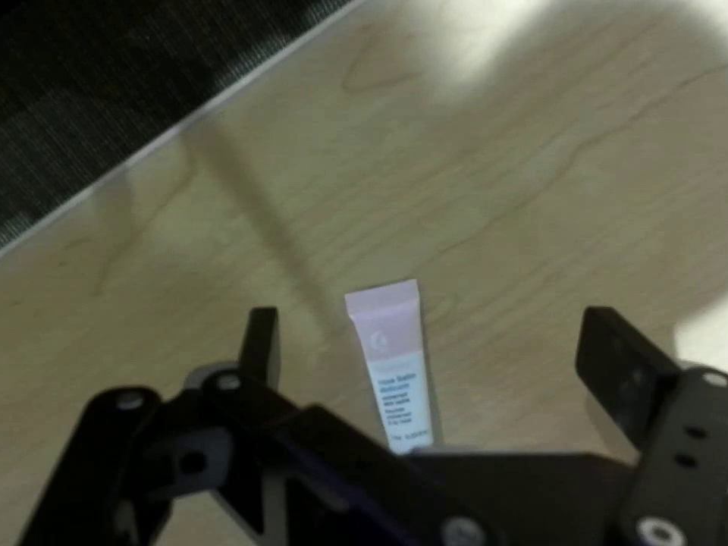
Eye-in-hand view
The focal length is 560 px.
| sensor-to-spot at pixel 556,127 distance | 17.8 cm. |
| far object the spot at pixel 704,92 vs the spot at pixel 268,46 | The spot at pixel 268,46. |
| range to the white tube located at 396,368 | 18.7 cm. |
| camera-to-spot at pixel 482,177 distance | 18.0 cm. |
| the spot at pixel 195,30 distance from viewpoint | 84.6 cm. |
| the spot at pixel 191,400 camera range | 11.3 cm. |
